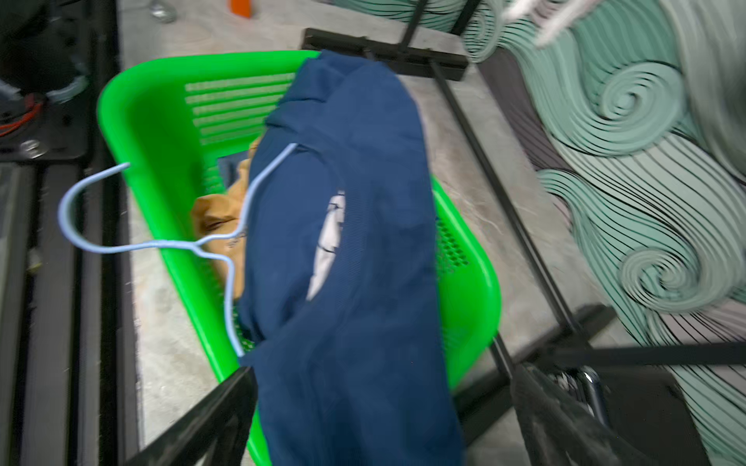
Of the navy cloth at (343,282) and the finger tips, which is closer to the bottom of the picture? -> The finger tips
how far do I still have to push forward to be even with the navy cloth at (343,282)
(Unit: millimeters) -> ~100 millimeters
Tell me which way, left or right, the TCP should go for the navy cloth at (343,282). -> Left
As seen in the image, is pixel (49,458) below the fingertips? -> Yes
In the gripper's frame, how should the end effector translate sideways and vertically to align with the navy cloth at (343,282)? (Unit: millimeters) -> Left by 29 millimeters; down by 35 millimeters
